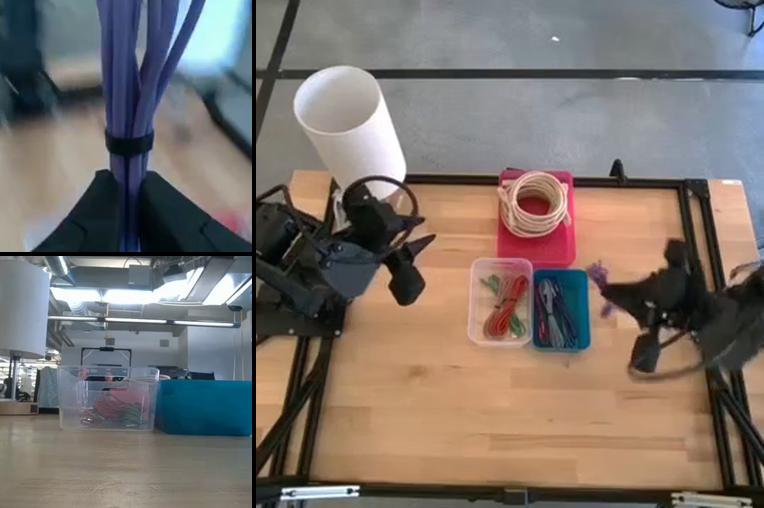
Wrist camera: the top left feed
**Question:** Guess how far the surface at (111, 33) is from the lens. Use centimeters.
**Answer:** The surface at (111, 33) sits 9.9 cm from the camera.

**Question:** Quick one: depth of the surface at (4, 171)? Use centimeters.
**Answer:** The range from the camera to the surface at (4, 171) is 63.4 cm.

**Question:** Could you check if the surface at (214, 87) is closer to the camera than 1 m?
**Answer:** yep

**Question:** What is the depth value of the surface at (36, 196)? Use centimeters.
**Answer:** The estimated depth of the surface at (36, 196) from the camera is 60.1 cm.

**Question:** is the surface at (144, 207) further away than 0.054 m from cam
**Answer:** yep

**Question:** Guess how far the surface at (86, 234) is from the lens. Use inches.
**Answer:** The surface at (86, 234) has a depth from the camera of 2.7 in.

